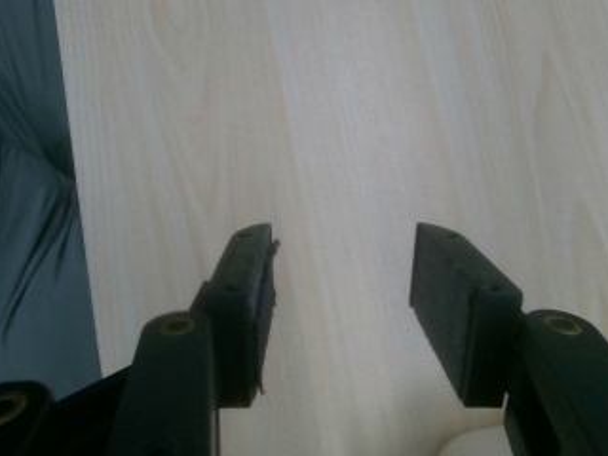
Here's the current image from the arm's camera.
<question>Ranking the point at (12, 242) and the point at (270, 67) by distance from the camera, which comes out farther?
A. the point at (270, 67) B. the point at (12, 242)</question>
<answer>B. the point at (12, 242)</answer>
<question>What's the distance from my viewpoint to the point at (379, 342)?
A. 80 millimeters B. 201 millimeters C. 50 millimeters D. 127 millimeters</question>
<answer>B. 201 millimeters</answer>
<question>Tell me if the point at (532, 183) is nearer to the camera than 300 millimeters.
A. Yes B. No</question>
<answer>A. Yes</answer>
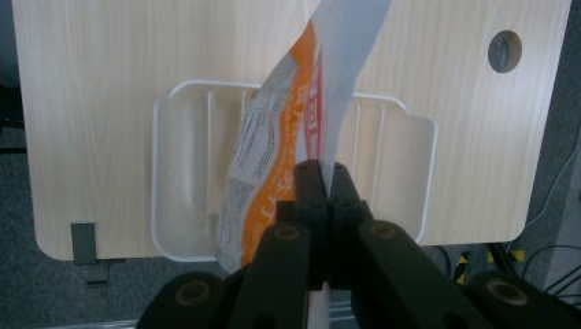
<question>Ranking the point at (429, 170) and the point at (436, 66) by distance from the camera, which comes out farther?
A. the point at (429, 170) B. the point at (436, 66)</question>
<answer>B. the point at (436, 66)</answer>
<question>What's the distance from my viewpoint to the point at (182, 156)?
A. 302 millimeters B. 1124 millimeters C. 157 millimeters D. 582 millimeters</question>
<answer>A. 302 millimeters</answer>
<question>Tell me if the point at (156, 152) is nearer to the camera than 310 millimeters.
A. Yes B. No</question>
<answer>A. Yes</answer>
